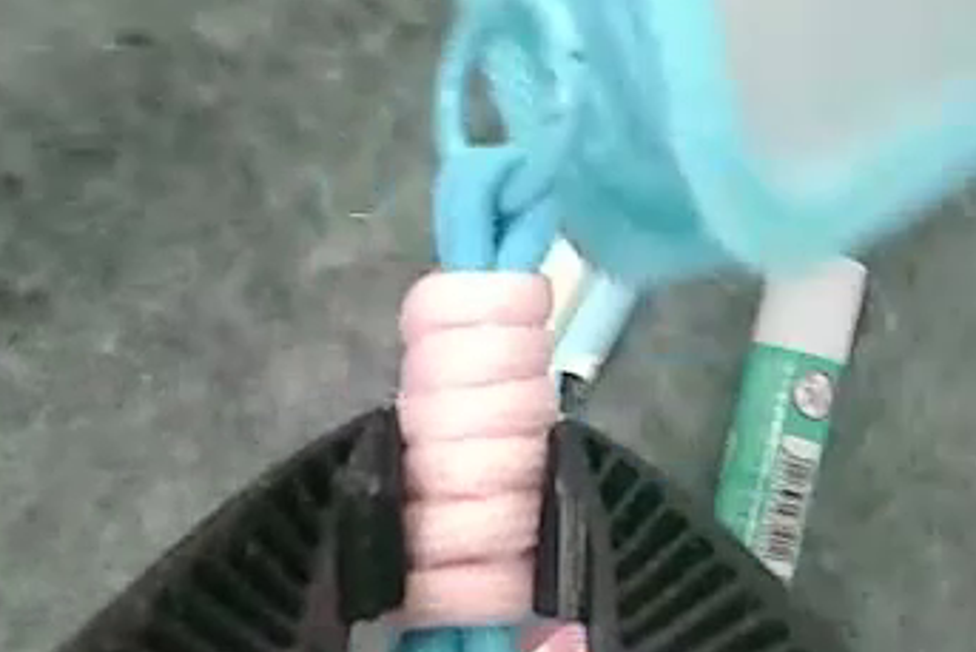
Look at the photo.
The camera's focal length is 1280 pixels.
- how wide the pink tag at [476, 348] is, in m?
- Close to 0.015 metres.
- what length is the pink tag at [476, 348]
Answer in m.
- I'd guess 0.036 metres.
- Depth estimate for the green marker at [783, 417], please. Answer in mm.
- Its depth is about 278 millimetres.
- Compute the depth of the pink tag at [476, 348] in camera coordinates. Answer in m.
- Around 0.135 metres.
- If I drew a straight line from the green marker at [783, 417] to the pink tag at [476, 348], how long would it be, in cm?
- Around 15.6 centimetres.
